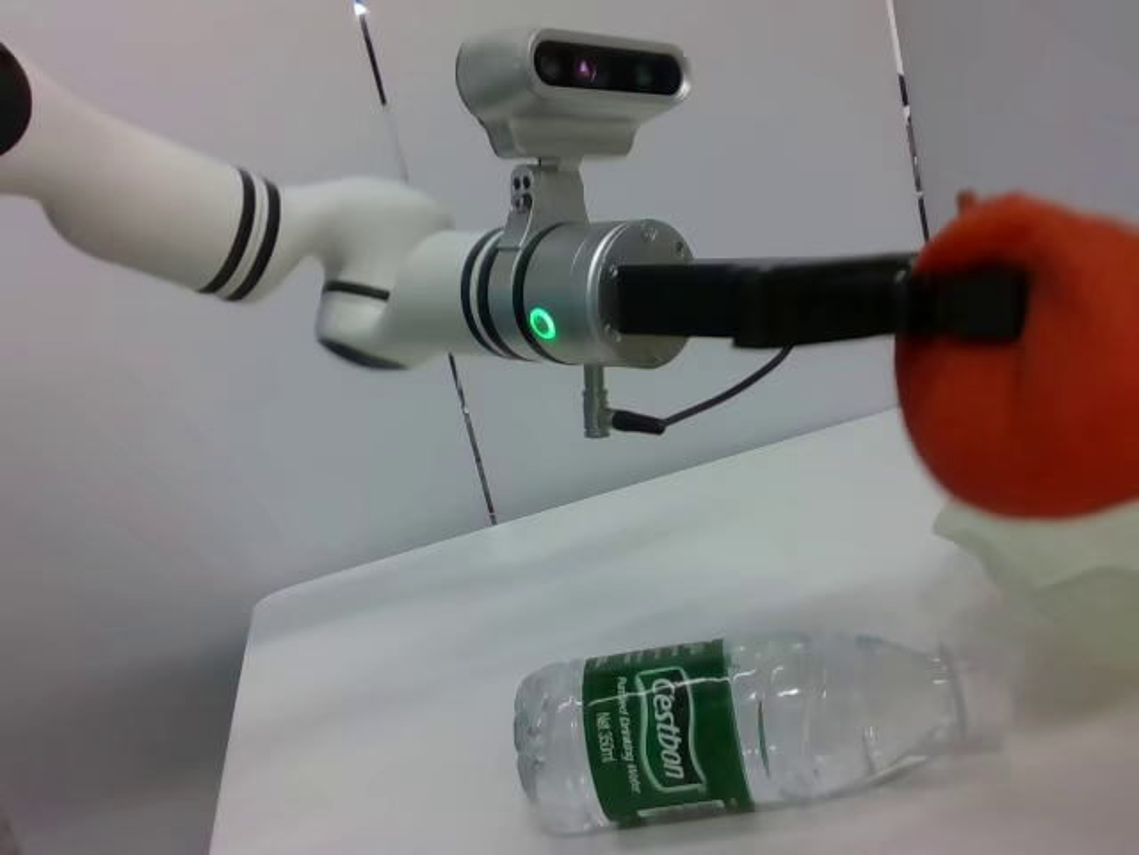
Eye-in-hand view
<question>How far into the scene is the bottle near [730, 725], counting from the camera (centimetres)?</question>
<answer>38.2 centimetres.</answer>
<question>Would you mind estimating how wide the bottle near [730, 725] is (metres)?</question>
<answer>0.059 metres.</answer>
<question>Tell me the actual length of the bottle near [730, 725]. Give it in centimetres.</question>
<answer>17.5 centimetres.</answer>
